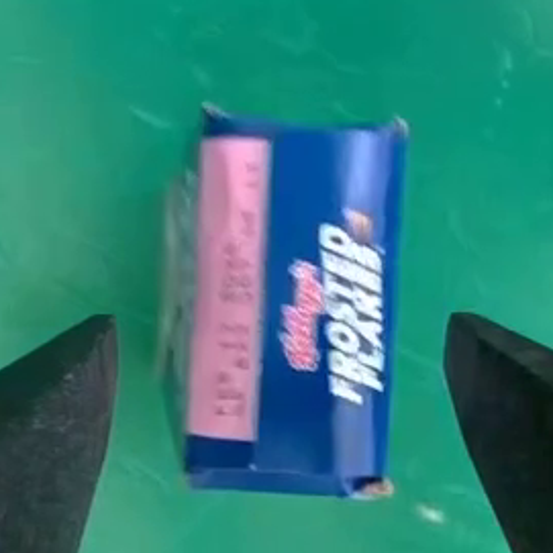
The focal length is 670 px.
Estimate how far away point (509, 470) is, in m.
0.087
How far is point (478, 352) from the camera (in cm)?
9.4
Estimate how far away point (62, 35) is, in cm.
24.0
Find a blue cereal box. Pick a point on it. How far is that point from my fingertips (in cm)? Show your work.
Where the fingertips would meet: pixel (297, 352), depth ≈ 10.9 cm
Blue cereal box: pixel (288, 300), depth ≈ 11.8 cm
Forward = object depth - fingertip depth = 11.8 - 10.9 = 0.9 cm
Right of the fingertips ≈ -0.1 cm
Down from the fingertips ≈ -0.8 cm
Distance = √(forward² + right² + down²) = √(0.9² + (-0.1)² + (-0.8)²) = 1.2 cm
